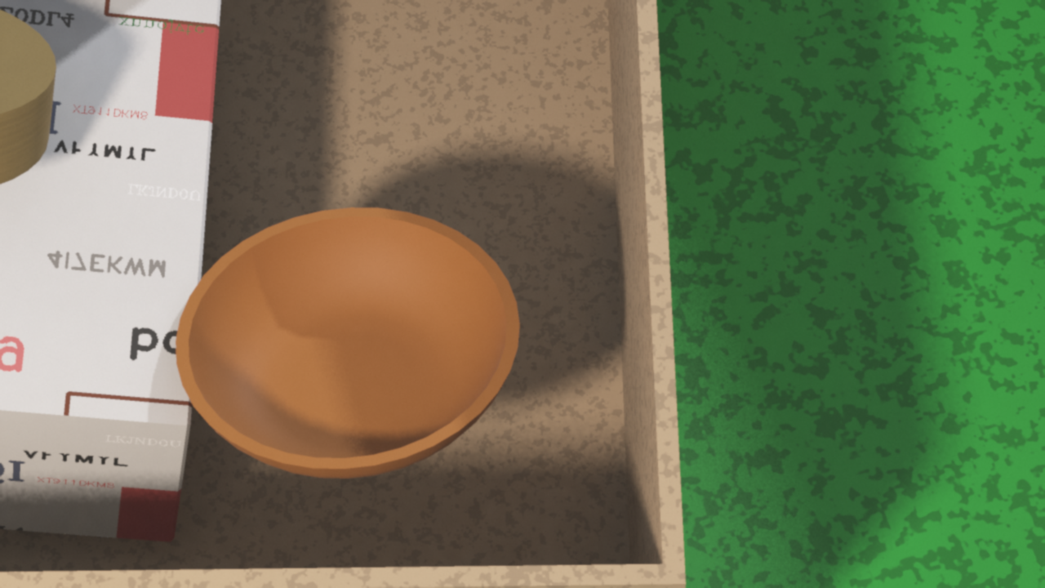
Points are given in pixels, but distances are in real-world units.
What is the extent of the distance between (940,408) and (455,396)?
0.474ft

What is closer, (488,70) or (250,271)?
(250,271)

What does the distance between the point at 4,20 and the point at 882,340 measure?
9.50 inches

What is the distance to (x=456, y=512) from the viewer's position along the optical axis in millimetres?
707

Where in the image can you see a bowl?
(348, 341)

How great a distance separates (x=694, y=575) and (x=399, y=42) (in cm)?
17.9

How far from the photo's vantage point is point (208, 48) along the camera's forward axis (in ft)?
2.294

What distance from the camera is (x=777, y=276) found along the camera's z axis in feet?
2.448

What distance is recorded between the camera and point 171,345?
2.136ft

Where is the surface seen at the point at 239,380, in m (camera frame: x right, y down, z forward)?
(-0.066, 0.020, 0.657)

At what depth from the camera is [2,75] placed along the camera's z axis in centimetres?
64.4

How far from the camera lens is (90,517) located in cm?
67.7

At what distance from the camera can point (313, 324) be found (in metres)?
0.671

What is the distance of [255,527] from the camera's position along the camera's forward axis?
0.704 metres

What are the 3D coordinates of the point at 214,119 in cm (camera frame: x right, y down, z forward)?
(-8.4, -4.8, 76.7)

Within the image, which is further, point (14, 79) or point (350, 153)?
point (350, 153)

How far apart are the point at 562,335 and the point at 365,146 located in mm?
79

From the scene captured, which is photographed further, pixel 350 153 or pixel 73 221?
pixel 350 153
